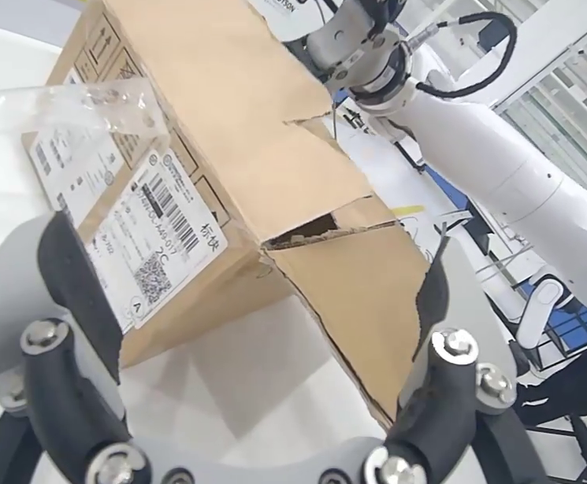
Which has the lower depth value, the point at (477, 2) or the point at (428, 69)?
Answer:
the point at (428, 69)
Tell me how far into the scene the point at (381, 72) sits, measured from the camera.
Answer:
13.3 inches
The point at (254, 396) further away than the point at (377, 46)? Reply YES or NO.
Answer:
YES
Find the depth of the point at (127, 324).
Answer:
10.2 inches
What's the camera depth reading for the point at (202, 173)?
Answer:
8.6 inches
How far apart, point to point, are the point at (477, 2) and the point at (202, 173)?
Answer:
374.0 inches
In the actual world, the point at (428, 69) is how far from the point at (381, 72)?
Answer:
3.1 inches
